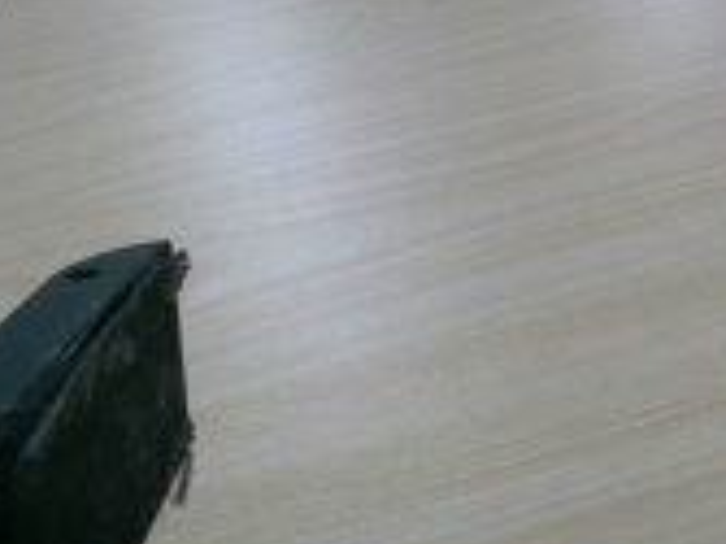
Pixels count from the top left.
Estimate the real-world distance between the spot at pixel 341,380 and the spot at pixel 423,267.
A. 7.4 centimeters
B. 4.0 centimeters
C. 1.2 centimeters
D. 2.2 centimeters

B

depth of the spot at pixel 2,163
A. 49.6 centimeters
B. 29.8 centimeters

B

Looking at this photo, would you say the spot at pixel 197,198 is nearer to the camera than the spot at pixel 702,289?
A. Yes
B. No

B

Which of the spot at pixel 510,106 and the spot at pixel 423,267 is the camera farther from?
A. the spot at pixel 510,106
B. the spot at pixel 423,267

A

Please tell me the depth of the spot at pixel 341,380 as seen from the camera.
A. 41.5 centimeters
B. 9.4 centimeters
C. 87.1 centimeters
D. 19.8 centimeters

D

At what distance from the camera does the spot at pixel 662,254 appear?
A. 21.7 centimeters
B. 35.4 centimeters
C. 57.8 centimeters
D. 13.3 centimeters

A

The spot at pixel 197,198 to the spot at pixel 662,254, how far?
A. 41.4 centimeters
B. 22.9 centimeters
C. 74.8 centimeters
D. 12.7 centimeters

D

